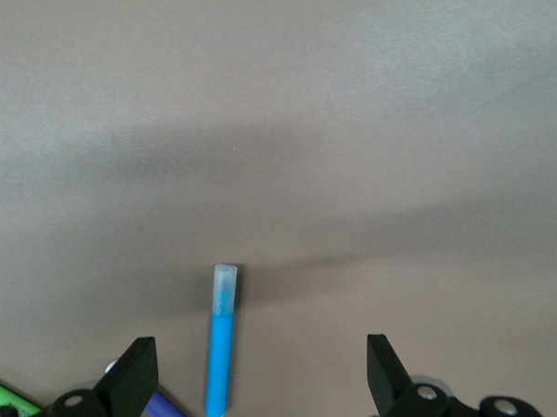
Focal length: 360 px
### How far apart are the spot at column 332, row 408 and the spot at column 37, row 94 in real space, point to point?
309 mm

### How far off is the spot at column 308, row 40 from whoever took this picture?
211 mm

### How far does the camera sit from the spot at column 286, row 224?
243 mm

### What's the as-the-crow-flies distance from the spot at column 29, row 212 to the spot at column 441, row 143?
281 mm

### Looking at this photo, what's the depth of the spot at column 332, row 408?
282 mm

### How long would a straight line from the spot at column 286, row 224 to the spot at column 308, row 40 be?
116 mm

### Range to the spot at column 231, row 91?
222 mm

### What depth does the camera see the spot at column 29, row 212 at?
250 mm

